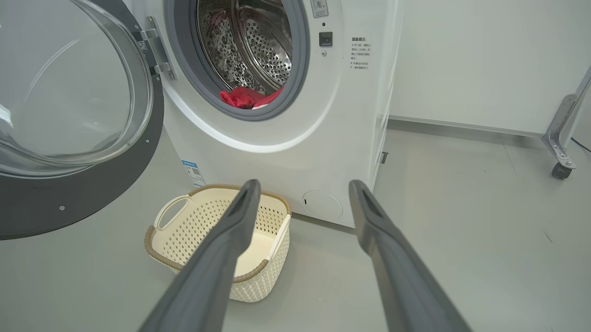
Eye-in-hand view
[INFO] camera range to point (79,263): 0.58 m.
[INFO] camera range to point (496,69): 0.73 m.
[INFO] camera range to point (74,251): 0.61 m.
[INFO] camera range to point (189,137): 0.62 m.
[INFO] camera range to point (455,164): 0.78 m.
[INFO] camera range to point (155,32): 0.46 m.
